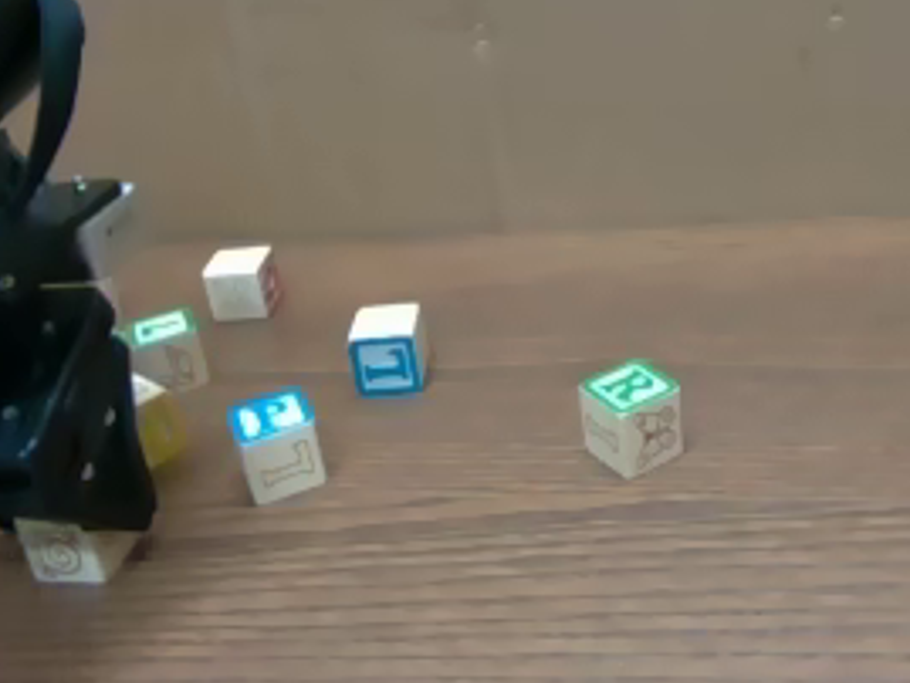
Q1. the green-faced cube near <630, 397>, width
A) 14.9in B) 3.2in C) 6.9in D) 1.5in
A1. D

Q2. What is the distance between the camera and the wooden cube near <241, 275>?
A) 41.6in B) 22.5in
A2. B

Q3. Find the distance between the green-faced cube near <630, 397> and the wooden cube near <241, 275>.
A) 9.8in B) 4.8in C) 20.2in
A3. A

